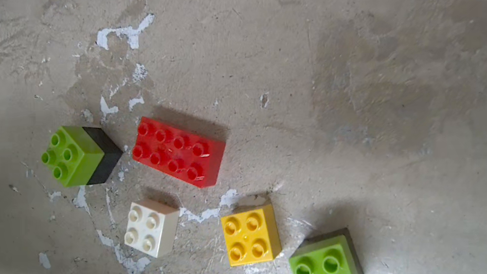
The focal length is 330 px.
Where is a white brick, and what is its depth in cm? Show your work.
Position in the image: (149, 233)
Edges: (128, 222), (175, 234)
Size in pixels = √((175 − 128)² + (234 − 222)²) = 49 px
Real size ≈ 3.6 cm
Depth = focal length × real size ÷ size in pixels = 330 × 3.6 ÷ 49 = 24.2 cm
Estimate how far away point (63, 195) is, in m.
0.30
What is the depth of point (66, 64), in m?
0.30
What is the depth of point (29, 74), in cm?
31.4
